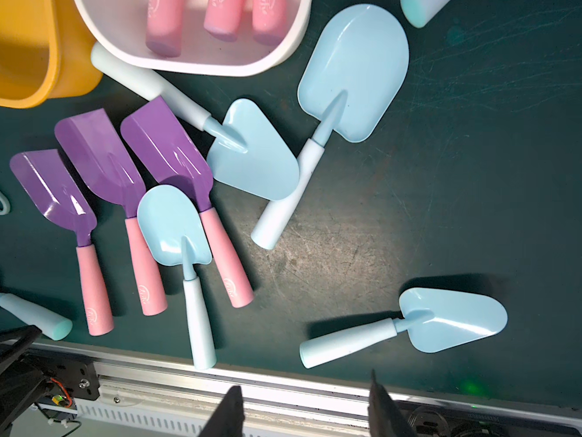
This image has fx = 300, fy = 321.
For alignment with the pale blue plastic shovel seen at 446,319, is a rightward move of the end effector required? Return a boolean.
true
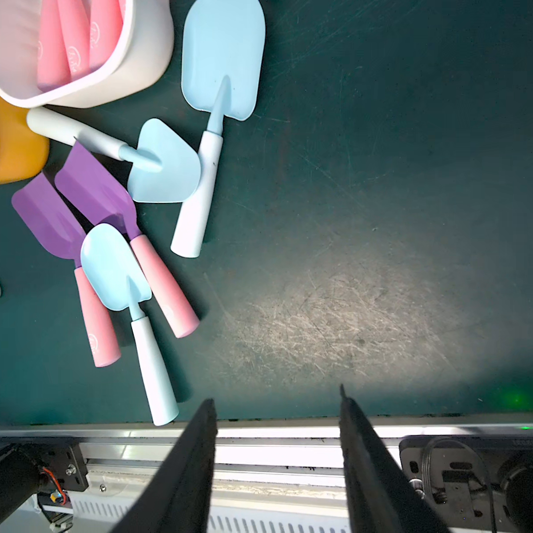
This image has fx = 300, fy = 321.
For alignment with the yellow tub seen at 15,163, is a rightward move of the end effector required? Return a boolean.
false
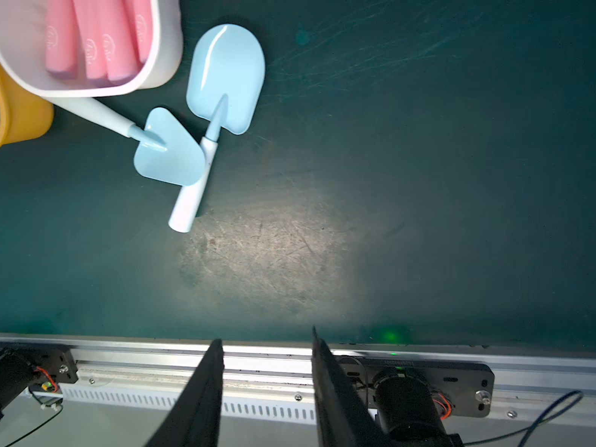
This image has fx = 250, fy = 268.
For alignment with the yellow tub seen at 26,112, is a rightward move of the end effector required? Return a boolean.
false
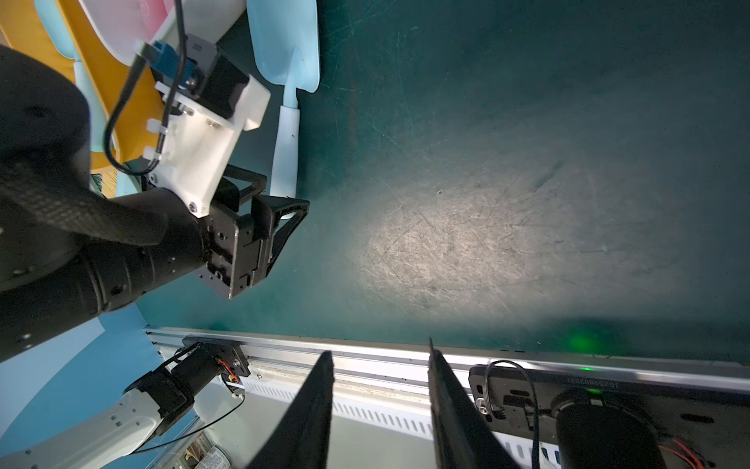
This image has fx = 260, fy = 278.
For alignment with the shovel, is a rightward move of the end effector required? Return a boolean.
false
